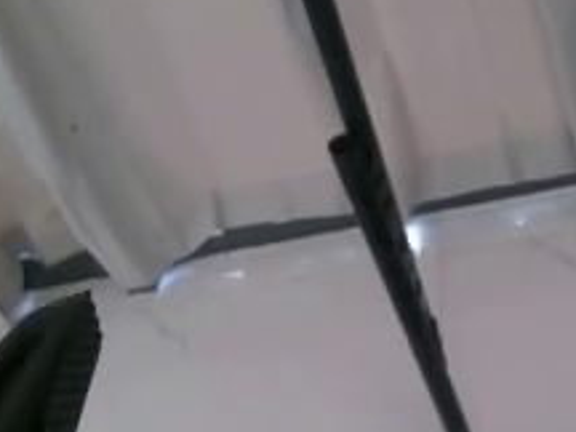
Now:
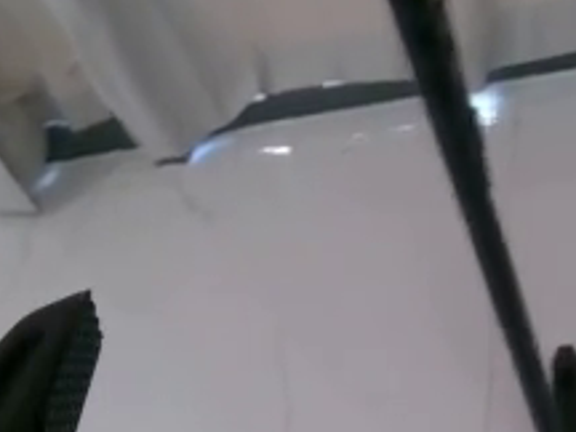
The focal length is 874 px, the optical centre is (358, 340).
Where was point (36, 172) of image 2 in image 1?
[15, 300]
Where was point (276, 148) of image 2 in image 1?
[232, 272]
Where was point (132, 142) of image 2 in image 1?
[103, 272]
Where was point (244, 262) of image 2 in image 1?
[219, 381]
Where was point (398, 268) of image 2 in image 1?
[354, 382]
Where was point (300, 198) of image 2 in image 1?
[262, 321]
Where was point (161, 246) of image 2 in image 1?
[141, 368]
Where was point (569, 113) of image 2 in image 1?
[483, 241]
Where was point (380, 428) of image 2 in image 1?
out of view
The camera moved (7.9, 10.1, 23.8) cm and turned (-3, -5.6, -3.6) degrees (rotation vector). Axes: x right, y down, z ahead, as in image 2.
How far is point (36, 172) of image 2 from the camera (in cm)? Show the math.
In image 1: (15, 300)
Lens distortion: small
Without the rotation = (15, 300) rotated by (3, 5.6, 3.6) degrees = (113, 238)
Shift in x = 113 - 36 = 77 px
Pixels from centre = 113 - 358 = -245 px
Depth = (focal length * move right - pixels from centre * move ahead) / shift = (874 * 7.9 - (-245) * 23.8) / 77 = (6904.6 - (-5831)) / 77 = 12735.6 / 77 = 165.4 cm
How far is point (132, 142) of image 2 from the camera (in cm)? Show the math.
In image 1: (103, 272)
Lens distortion: small
Without the rotation = (103, 272) rotated by (3, 5.6, 3.6) degrees = (198, 215)
Shift in y = 215 - 142 = 73 px
Pixels from centre = 215 - 340 = -125 px
Depth = (focal length * move down - pixels from centre * move ahead) / shift = (874 * 10.1 - (-125) * 23.8) / 73 = (8827.4 - (-2975)) / 73 = 11802.4 / 73 = 161.7 cm
